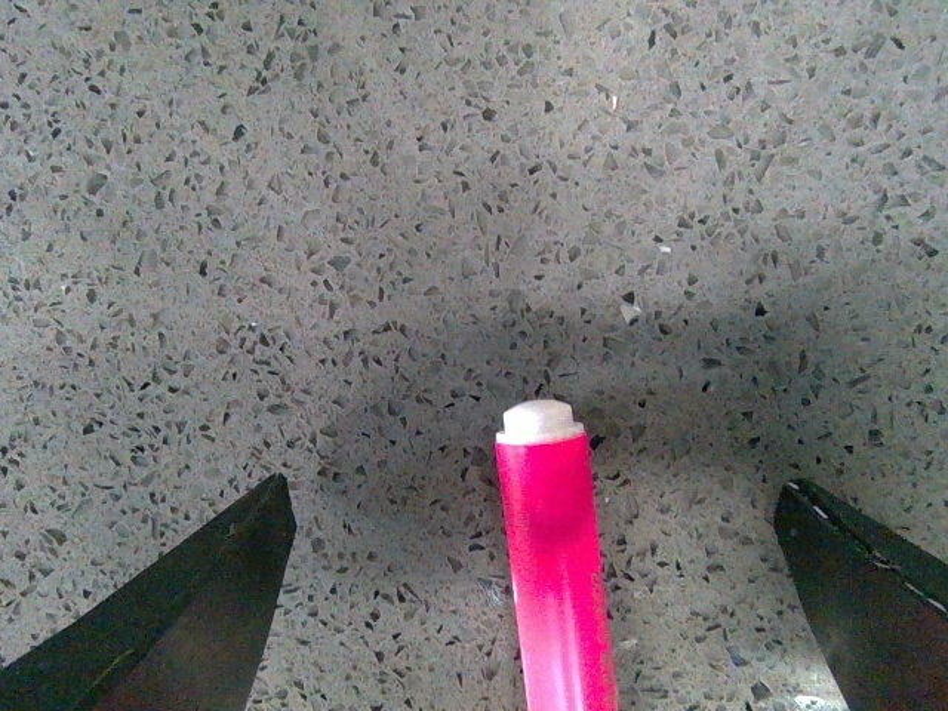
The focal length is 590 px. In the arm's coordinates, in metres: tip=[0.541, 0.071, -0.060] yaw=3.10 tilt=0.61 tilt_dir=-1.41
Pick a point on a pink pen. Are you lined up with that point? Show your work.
Pink pen: at (556, 578)
Where the gripper would land, going straight down: (521, 494)
Offset right in the picture ≈ 0.006 m
Offset up in the picture ≈ -0.013 m
Picture right, in the arm's axes = (cos(yaw), sin(yaw)) = (cos(3.10), sin(3.10)) = (-0.999, 0.042)
Picture up, in the arm's axes = (-sin(yaw), cos(yaw)) = (-0.042, -0.999)
Move = offset right × picture right + offset up × picture up = 0.006 × (-0.999, 0.042) + (-0.013) × (-0.042, -0.999) = (-0.005, 0.013) m
Goal = tip + move = (0.541, 0.071) + (-0.005, 0.013) = (0.536, 0.084) m
Distance to move = √((-0.005)² + 0.013²) = 0.014 m
Lined up (within 0.02 m)? 0.014 < 0.02, so yes
